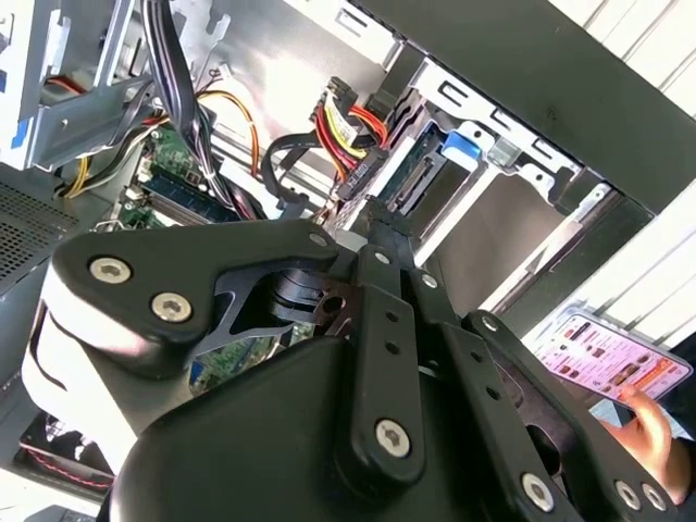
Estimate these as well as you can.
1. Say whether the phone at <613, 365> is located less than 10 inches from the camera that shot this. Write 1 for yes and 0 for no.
0
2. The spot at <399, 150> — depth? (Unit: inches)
7.9 inches
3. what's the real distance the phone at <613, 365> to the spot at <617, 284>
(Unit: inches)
3.8 inches
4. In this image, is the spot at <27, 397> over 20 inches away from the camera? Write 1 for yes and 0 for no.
0
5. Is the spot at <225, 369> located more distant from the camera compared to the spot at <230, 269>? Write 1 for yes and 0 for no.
1
